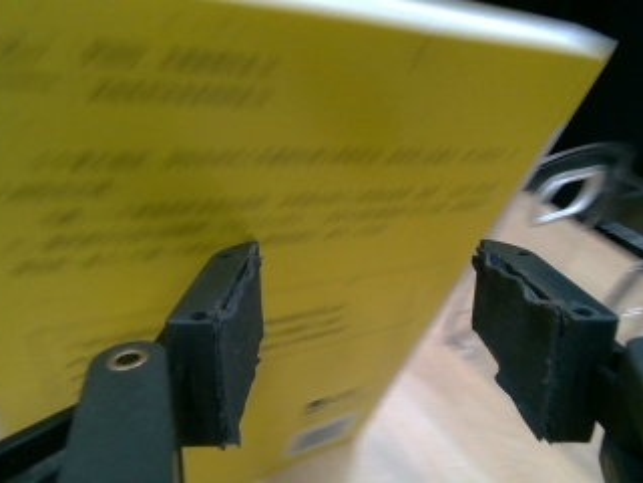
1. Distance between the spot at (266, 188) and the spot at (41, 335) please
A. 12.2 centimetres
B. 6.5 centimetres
B
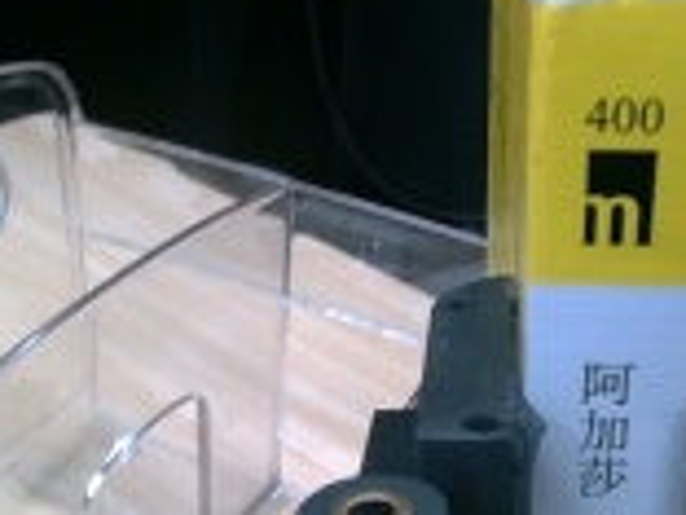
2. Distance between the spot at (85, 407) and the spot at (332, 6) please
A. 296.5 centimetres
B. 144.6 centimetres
B
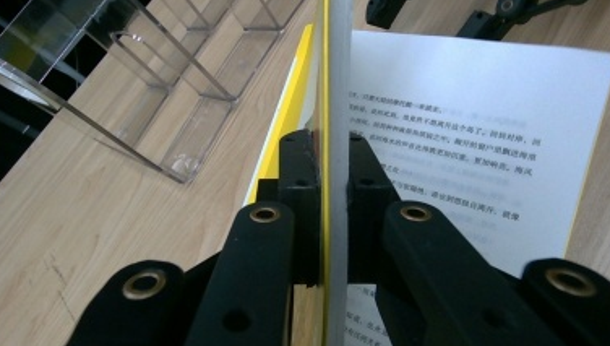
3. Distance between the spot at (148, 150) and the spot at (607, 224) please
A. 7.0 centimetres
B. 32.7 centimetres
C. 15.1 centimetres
B
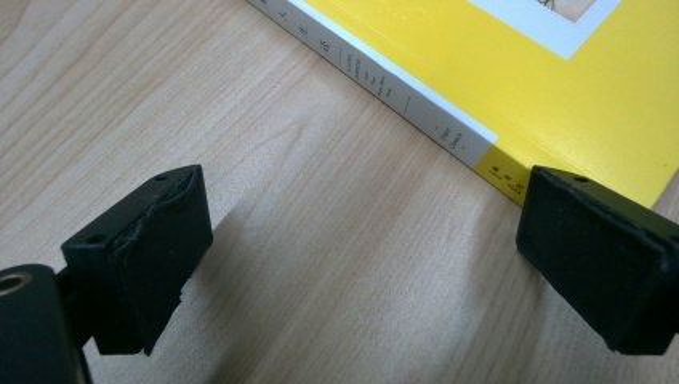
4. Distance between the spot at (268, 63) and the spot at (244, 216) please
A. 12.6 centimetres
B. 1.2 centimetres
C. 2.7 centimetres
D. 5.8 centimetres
D
